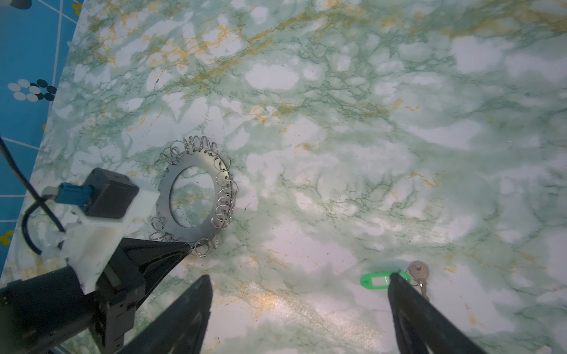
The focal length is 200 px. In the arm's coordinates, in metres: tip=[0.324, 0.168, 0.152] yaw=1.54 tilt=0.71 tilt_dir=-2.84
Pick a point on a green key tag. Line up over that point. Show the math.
Green key tag: pixel (375, 280)
Going straight down, the gripper lands at: (328, 246)
Offset right in the image: about 0.047 m
Offset up in the image: about -0.029 m
Image right, in the arm's axes = (cos(yaw), sin(yaw)) = (cos(1.54), sin(1.54)) = (0.031, 1.000)
Image up, in the arm's axes = (-sin(yaw), cos(yaw)) = (-1.000, 0.031)
Move = offset right * image right + offset up * image up = 0.047 * (0.031, 1.000) + (-0.029) * (-1.000, 0.031) = (0.030, 0.046) m
Goal = tip + move = (0.324, 0.168) + (0.030, 0.046) = (0.354, 0.214) m
Distance to move = sqrt(0.030^2 + 0.046^2) = 0.055 m
Lined up to begin with (within 0.02 m)? 0.055 >= 0.02, so no
